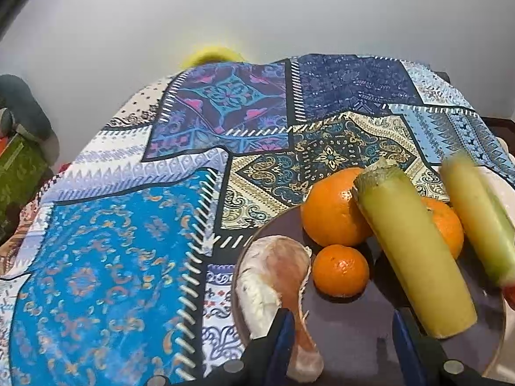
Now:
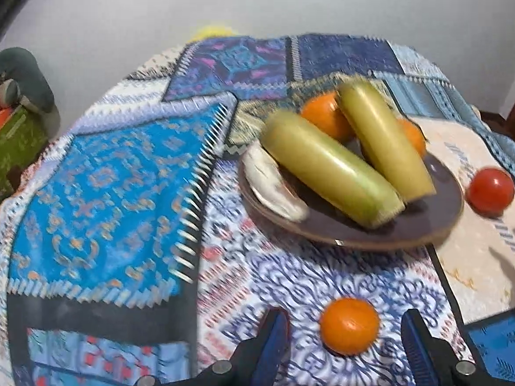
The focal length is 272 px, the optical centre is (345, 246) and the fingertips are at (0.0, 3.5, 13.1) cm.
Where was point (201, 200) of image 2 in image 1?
[193, 336]
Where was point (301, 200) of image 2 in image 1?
[312, 349]
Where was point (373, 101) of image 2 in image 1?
[407, 199]
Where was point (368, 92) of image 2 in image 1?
[397, 184]
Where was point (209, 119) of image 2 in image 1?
[195, 193]
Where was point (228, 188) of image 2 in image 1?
[224, 311]
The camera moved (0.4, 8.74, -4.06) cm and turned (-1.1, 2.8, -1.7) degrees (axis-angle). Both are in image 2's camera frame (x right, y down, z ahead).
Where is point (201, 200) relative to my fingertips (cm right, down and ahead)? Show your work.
Same point in image 1: (193, 336)
Lens distortion: too large to triangulate
Depth by eye ≈ 18.6 cm
Right of the camera ≈ -11.1 cm
Down from the camera ≈ -3.5 cm
From the fingertips = (right, down, depth) - fingertips = (-11.1, -3.5, 18.6) - (0.0, 3.5, 13.1) = (-11.1, -7.0, 5.5) cm
Between the fingers? no
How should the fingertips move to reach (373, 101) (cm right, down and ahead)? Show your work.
Same point in image 1: (407, 199)
Lens distortion: too large to triangulate
Depth by eye ≈ 19.1 cm
Right of the camera ≈ 2.2 cm
Down from the camera ≈ -11.4 cm
From the fingertips = (right, down, depth) - fingertips = (2.2, -11.4, 19.1) - (0.0, 3.5, 13.1) = (2.2, -14.9, 6.0) cm
Between the fingers? no
